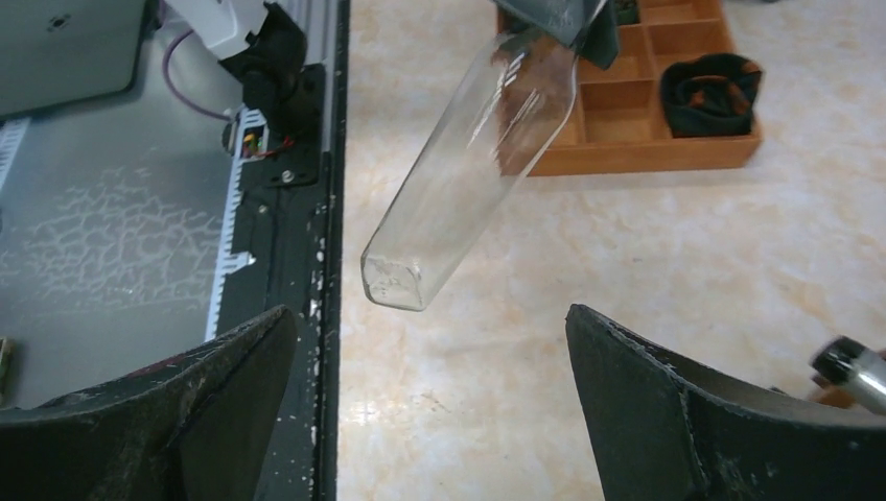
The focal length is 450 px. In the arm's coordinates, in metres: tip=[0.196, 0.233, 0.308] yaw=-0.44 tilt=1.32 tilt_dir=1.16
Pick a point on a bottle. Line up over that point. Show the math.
Bottle: at (509, 109)
Where the gripper would land: (471, 414)
Offset right in the image ≈ 0.036 m
Offset up in the image ≈ 0.135 m
Image right, in the arm's axes = (cos(yaw), sin(yaw)) = (cos(-0.44), sin(-0.44)) = (0.905, -0.426)
Image up, in the arm's axes = (-sin(yaw), cos(yaw)) = (0.426, 0.905)
Move = offset right × image right + offset up × image up = 0.036 × (0.905, -0.426) + 0.135 × (0.426, 0.905) = (0.090, 0.107) m
Target = tip + move = (0.196, 0.233) + (0.090, 0.107) = (0.286, 0.340) m
Distance to move = √(0.090² + 0.107²) = 0.140 m
Lined up to begin with (within 0.02 m)? 0.140 ≥ 0.02, so no
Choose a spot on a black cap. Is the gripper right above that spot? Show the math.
Black cap: at (835, 359)
Where the gripper would land: (471, 414)
Offset right in the image ≈ 0.222 m
Offset up in the image ≈ 0.010 m
Image right, in the arm's axes = (cos(yaw), sin(yaw)) = (cos(-0.44), sin(-0.44)) = (0.905, -0.426)
Image up, in the arm's axes = (-sin(yaw), cos(yaw)) = (0.426, 0.905)
Move = offset right × image right + offset up × image up = 0.222 × (0.905, -0.426) + 0.010 × (0.426, 0.905) = (0.205, -0.086) m
Target = tip + move = (0.196, 0.233) + (0.205, -0.086) = (0.401, 0.147) m
Distance to move = √(0.205² + (-0.086)²) = 0.222 m
Lined up (within 0.02 m)? 0.222 ≥ 0.02, so no
